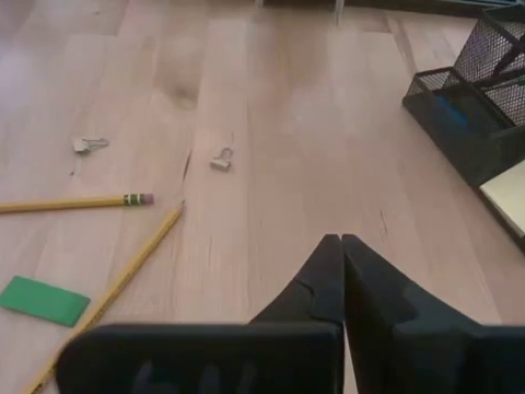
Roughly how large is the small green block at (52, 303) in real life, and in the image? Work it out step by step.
Real size ~ 5.1 cm
Opposite edges: (4, 289), (82, 312)
Apparent size = sqrt((82 - 4)**2 + (312 - 289)**2) = 81 px
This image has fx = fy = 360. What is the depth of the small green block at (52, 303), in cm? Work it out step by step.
Depth = focal length * real size / apparent size = 360 * 5.1 / 81 = 22.7 cm
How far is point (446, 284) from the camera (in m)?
0.276
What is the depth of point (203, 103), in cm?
34.6
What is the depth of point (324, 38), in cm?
43.5
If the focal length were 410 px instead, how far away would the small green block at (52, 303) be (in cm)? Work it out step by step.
Depth = focal length * real size / apparent size = 410 * 5.1 / 81 = 25.8 cm
